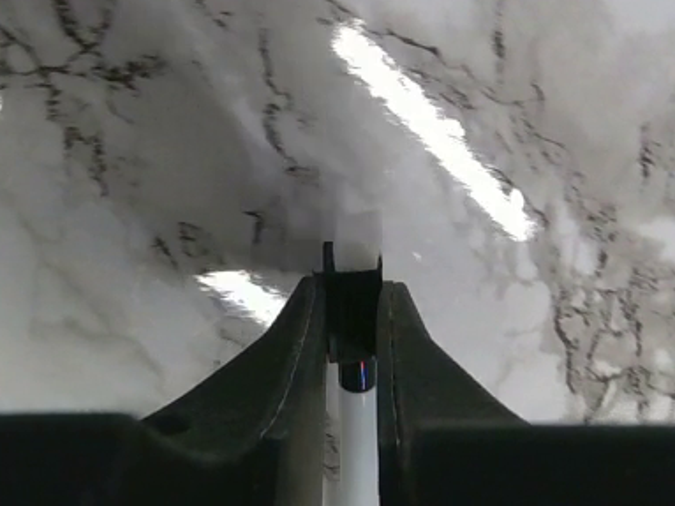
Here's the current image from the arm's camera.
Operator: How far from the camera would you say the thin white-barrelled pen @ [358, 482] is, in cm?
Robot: Roughly 17.2 cm.
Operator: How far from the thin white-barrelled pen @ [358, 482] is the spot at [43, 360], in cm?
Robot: Roughly 7.8 cm.
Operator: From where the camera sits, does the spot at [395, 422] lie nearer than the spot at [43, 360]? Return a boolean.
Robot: True
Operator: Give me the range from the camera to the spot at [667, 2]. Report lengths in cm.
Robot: Roughly 14.8 cm.
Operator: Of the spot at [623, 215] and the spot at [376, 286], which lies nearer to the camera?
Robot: The spot at [376, 286].
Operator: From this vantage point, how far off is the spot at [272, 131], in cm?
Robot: Roughly 14.0 cm.
